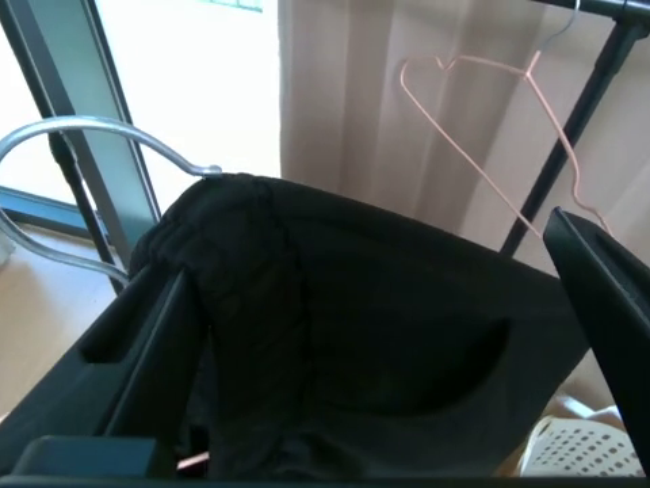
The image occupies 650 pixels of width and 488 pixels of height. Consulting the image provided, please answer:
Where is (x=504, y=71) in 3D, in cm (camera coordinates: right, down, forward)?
(28.1, -27.1, 66.2)

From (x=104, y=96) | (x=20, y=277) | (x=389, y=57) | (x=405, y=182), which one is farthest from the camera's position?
(x=20, y=277)

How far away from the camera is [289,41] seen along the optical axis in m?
0.775

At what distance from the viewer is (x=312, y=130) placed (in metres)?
0.890

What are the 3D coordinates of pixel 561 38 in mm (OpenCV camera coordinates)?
(339, -295, 598)

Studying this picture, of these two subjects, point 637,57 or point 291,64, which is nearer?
point 637,57

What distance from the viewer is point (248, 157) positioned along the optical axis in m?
1.254

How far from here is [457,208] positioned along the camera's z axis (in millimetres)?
903

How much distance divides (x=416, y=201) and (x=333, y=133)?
0.230 meters

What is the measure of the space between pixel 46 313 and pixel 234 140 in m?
0.863

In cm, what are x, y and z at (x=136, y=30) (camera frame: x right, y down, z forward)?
(-45.4, -51.4, 107.3)

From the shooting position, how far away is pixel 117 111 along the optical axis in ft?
4.216

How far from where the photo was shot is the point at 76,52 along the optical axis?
1.123 m

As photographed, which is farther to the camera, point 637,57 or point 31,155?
point 31,155

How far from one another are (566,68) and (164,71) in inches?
36.94

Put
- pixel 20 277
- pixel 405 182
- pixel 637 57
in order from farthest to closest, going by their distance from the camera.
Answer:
pixel 20 277, pixel 405 182, pixel 637 57

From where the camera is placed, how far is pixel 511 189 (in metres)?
0.815

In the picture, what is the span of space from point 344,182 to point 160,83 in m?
0.591

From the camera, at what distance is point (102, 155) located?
1289mm

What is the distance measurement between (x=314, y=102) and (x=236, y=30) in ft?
0.936

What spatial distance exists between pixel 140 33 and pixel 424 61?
0.741 meters

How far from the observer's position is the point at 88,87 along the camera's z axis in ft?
3.881
